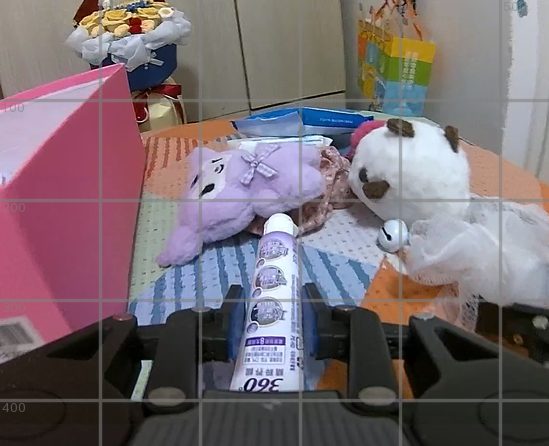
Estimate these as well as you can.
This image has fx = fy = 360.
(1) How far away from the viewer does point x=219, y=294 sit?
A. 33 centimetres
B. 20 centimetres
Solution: B. 20 centimetres
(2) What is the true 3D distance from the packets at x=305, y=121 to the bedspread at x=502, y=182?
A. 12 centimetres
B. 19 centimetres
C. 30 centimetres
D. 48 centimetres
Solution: B. 19 centimetres
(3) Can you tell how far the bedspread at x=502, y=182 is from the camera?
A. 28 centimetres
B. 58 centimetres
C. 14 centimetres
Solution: A. 28 centimetres
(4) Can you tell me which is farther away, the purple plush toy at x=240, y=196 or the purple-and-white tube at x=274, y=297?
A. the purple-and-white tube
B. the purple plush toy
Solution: B. the purple plush toy
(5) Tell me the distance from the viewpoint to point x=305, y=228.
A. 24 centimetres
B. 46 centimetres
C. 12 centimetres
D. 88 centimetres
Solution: A. 24 centimetres
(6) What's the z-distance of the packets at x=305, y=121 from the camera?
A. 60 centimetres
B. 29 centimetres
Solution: B. 29 centimetres
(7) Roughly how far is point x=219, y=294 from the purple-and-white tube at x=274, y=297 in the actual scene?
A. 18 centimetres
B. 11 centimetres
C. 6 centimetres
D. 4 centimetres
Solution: C. 6 centimetres
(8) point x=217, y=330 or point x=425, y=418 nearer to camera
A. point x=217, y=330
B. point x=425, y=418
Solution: B. point x=425, y=418
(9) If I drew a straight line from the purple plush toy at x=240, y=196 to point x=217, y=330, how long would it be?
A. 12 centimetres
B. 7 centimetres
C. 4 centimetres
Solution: A. 12 centimetres
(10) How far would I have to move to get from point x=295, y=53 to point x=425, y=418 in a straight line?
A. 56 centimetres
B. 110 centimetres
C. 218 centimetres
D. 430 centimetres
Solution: B. 110 centimetres
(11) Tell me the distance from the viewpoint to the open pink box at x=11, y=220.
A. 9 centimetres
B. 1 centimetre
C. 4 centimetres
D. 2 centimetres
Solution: A. 9 centimetres
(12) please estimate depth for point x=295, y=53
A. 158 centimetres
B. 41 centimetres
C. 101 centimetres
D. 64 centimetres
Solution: C. 101 centimetres
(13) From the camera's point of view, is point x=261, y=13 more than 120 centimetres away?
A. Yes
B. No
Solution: B. No
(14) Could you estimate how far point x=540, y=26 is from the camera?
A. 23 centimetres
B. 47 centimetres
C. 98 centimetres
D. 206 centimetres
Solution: B. 47 centimetres
